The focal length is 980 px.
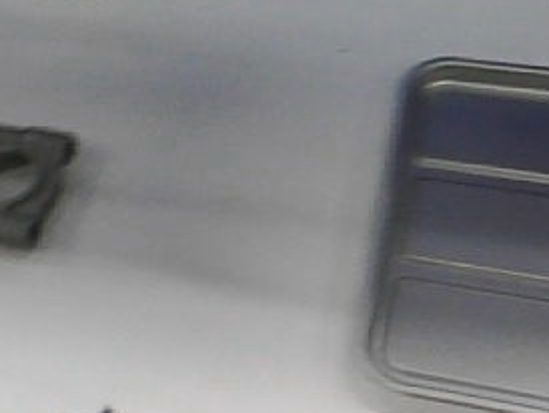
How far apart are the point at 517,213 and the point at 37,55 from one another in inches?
8.73

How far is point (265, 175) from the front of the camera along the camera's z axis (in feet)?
1.29

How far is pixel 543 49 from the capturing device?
40.9 cm

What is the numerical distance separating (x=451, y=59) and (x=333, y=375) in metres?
0.14

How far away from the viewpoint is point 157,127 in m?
0.41

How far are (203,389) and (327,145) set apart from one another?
112 mm

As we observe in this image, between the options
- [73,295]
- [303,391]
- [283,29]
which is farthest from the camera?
[283,29]

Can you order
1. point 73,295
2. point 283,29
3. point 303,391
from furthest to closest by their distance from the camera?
point 283,29
point 73,295
point 303,391

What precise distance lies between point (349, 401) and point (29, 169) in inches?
6.41

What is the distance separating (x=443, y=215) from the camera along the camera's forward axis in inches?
14.58

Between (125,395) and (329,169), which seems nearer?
(125,395)

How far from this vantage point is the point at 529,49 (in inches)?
16.15

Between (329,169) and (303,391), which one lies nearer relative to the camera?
(303,391)

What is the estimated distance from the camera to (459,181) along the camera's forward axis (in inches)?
14.94

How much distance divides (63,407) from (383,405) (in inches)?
4.44

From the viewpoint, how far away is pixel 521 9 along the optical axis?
42.2 cm

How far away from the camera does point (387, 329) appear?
1.147 ft

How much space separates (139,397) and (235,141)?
11.3 centimetres

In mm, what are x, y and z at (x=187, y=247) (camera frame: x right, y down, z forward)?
(-33, 16, 381)

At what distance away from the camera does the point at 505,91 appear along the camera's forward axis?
398mm

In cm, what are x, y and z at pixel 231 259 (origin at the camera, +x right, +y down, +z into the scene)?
(-1.6, 2.0, 37.6)

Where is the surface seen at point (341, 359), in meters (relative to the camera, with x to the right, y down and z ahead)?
(0.024, 0.054, 0.349)
